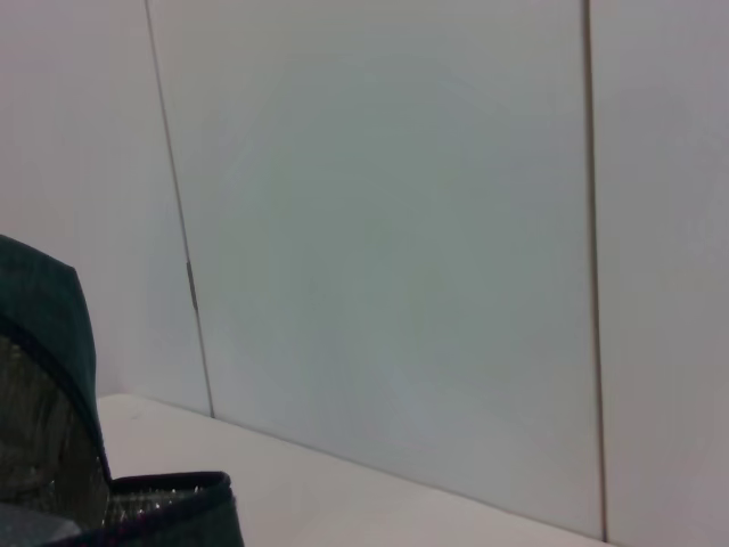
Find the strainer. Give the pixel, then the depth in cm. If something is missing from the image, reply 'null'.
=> null
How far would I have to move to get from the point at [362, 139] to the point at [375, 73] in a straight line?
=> 4.1 cm.
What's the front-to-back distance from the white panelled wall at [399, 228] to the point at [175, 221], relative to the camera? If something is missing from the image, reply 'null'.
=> 14.3 cm.
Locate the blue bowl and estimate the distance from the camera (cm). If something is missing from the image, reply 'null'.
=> null
